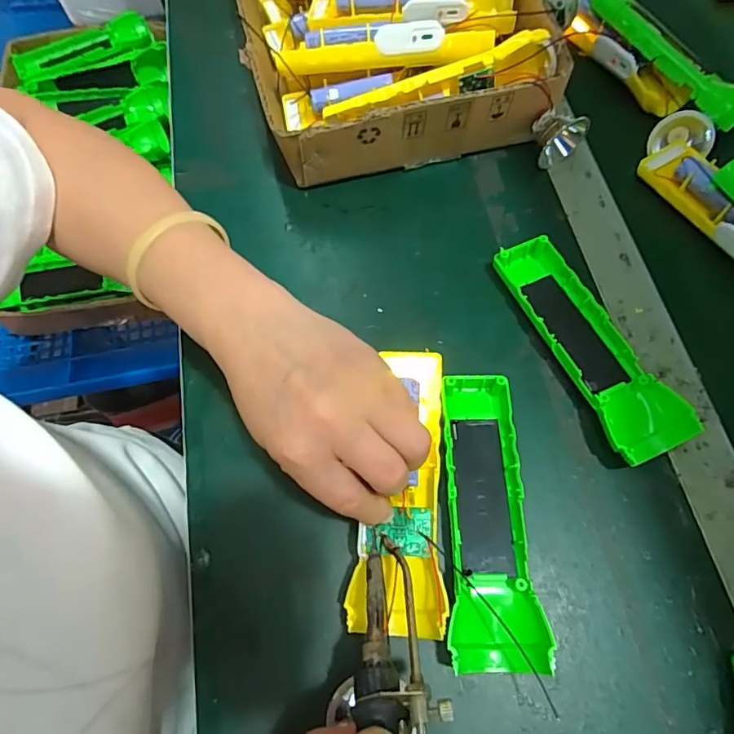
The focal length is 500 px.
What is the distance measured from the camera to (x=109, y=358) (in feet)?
1.85

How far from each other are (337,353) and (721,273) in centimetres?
32.5

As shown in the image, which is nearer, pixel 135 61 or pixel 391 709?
pixel 391 709

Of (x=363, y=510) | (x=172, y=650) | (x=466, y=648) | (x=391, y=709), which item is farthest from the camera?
(x=172, y=650)

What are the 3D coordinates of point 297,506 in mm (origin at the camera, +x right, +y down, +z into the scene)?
(-43, 86, 310)

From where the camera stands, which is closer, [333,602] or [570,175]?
[333,602]

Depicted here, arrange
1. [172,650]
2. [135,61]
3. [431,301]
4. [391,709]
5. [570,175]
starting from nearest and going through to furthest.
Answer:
[391,709]
[172,650]
[431,301]
[570,175]
[135,61]

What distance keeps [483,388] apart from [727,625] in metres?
0.18

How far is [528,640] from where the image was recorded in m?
0.27

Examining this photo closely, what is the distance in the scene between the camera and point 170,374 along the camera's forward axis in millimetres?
546

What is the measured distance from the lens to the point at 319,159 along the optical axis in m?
0.37

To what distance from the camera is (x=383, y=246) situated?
0.38 metres

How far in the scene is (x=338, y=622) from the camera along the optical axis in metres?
0.28

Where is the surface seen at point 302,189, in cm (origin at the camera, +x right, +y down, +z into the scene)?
(-5.2, -14.2, 40.2)

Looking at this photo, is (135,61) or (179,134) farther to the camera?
(135,61)

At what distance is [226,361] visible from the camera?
0.25 meters

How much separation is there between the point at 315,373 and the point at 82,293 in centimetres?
42.1

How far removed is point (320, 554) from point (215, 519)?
6.9cm

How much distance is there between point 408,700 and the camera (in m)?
0.20

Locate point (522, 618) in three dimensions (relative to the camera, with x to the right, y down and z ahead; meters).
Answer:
(0.085, 0.137, 0.273)

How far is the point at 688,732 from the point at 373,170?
40.5 cm

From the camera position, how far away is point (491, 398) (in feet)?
1.08

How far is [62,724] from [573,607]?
9.74 inches
